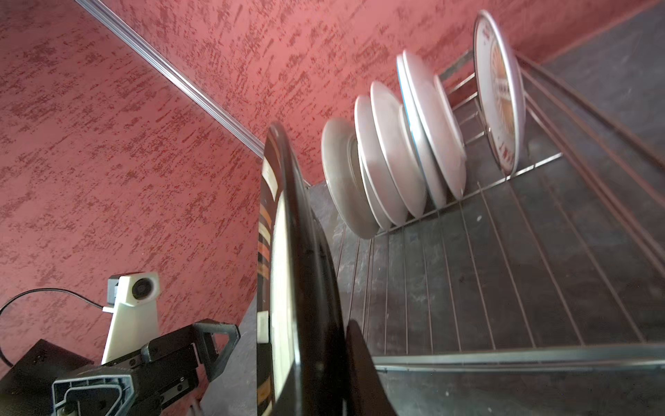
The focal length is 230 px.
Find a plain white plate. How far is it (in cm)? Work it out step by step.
Position in the image: (343, 172)
Edge pixels: (331, 119), (360, 237)
Size in pixels = √((360 − 331)² + (237 − 119)²) = 122 px
True size ≈ 17.9 cm
Depth = focal length × true size ÷ size in pixels = 230 × 17.9 ÷ 122 = 33.7 cm
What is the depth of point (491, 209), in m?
0.314
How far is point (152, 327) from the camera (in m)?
0.278
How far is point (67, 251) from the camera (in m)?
0.565
